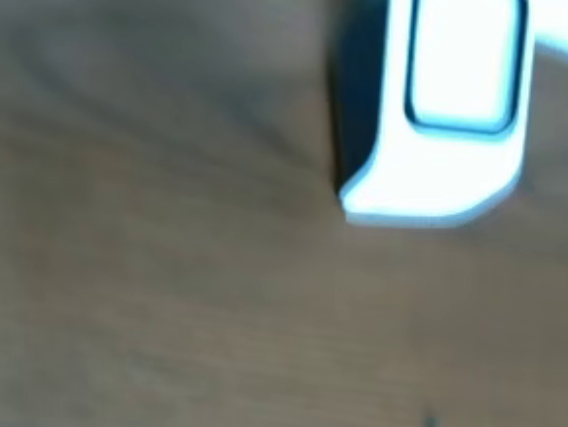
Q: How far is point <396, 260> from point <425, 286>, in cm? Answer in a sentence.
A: Between point <396, 260> and point <425, 286>, the distance is 2.4 cm.
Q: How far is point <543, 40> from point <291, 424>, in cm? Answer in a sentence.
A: Between point <543, 40> and point <291, 424>, the distance is 32.2 cm.
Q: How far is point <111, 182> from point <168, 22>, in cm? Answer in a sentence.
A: Between point <111, 182> and point <168, 22>, the distance is 9.6 cm.
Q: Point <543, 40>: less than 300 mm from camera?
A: No
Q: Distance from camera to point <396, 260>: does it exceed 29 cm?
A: Yes
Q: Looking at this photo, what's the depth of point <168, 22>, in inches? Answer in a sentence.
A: Measured from the camera, point <168, 22> is 13.7 in away.
